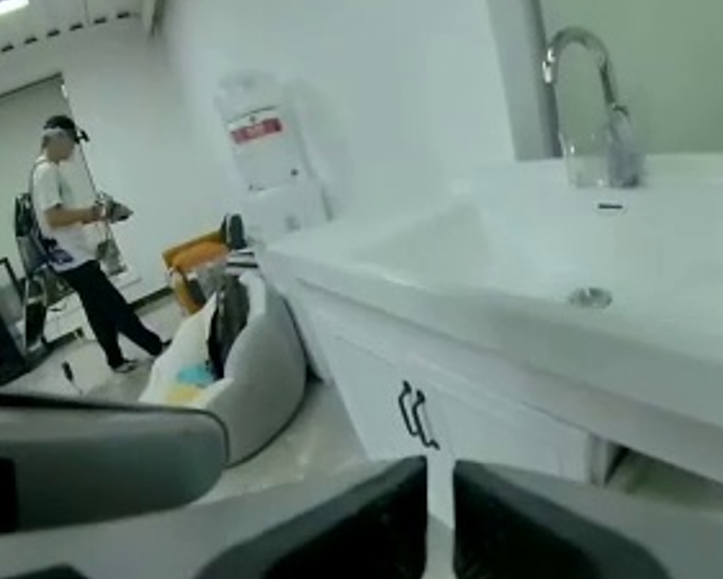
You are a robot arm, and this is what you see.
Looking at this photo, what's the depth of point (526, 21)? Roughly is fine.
0.7 m
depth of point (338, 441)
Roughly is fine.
1.4 m
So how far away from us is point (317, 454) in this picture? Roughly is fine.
1.3 m
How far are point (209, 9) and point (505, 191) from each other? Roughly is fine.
2.2 m
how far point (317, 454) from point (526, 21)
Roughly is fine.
1.4 m
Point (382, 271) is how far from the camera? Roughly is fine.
0.4 m
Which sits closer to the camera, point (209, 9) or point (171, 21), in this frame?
Point (209, 9)
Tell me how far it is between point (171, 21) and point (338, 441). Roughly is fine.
3.5 m
